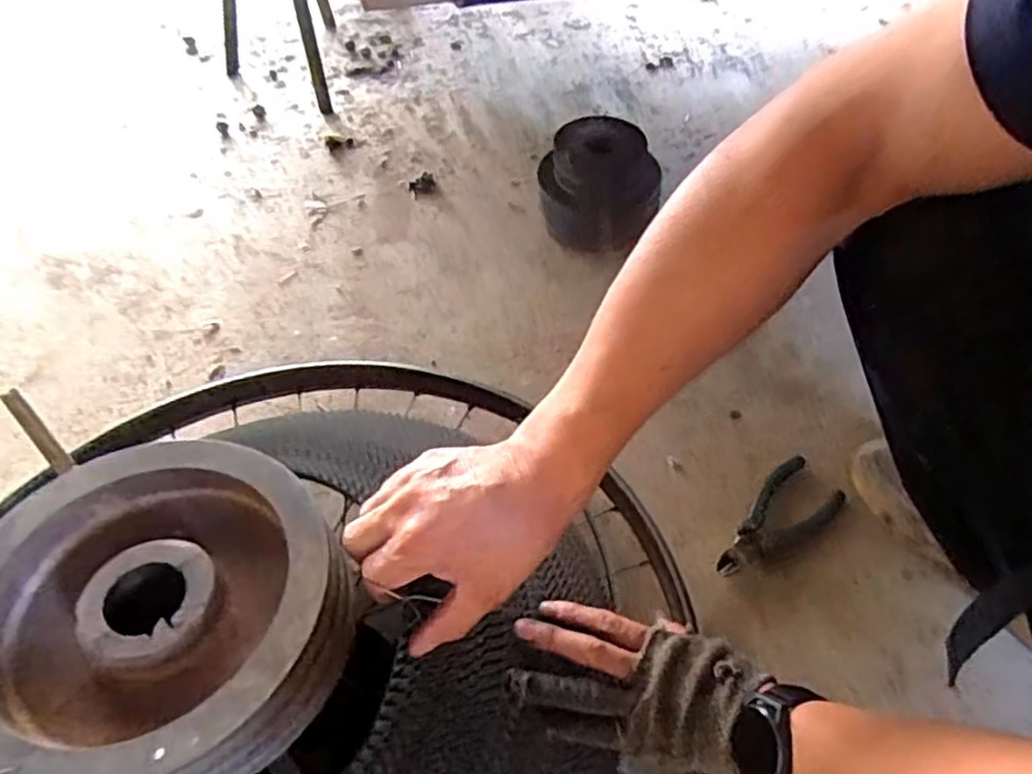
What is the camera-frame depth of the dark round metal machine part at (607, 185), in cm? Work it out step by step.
Edges: (599, 115), (599, 254)
Physical size across the view ≈ 17.8 cm
Size in pixels = 254 - 115 = 139 px
Focal length ≈ 690 px
Depth = focal length * physical size / size in pixels = 690 * 17.8 / 139 = 88.4 cm
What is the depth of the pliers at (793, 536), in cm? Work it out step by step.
Edges: (807, 463), (716, 570)
Physical size across the view ≈ 13.5 cm
Size in pixels = sqrt((807 - 716)^2 + (570 - 463)^2) = 140 px
Depth = focal length * physical size / size in pixels = 690 * 13.5 / 140 = 66.5 cm
